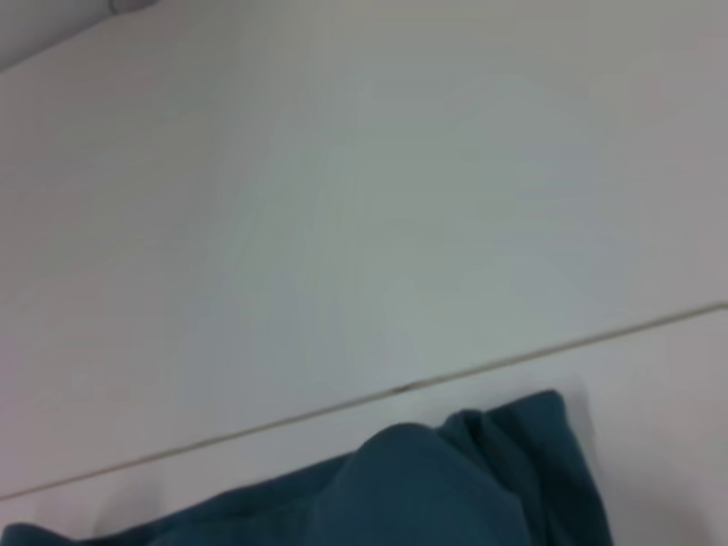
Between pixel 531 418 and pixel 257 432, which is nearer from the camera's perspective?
pixel 531 418

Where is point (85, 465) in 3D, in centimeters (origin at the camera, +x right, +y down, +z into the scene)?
(-15.3, 10.2, 37.5)

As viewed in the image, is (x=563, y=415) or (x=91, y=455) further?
(x=91, y=455)

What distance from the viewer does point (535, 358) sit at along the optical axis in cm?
30.2

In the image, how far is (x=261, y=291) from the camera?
404mm

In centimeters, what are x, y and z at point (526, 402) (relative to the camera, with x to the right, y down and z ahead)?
(6.2, 5.0, 27.4)

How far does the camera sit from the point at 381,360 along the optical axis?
1.103 feet

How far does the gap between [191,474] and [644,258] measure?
0.238 metres

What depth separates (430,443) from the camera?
0.863 feet

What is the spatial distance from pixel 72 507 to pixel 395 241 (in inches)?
8.65

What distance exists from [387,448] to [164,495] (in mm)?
133

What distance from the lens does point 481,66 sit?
452mm

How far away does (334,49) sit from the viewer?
54.6 cm

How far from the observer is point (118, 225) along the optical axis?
1.697 feet

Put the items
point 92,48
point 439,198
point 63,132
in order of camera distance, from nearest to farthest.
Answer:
point 439,198 → point 63,132 → point 92,48

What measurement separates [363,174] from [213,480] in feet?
0.668

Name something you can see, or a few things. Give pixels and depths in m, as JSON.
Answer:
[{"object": "white table", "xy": [636, 386], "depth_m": 0.275}, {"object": "plain pale wall", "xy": [341, 172], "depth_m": 0.445}, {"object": "blue shirt", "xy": [456, 488], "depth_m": 0.244}]

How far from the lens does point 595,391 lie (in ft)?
0.922
